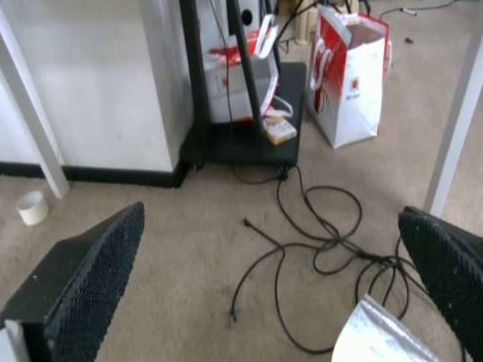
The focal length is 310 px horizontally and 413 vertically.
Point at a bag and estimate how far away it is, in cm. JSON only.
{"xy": [351, 48], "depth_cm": 100.4}
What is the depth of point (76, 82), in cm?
97.8
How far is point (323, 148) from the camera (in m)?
1.19
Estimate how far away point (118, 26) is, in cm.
86.2
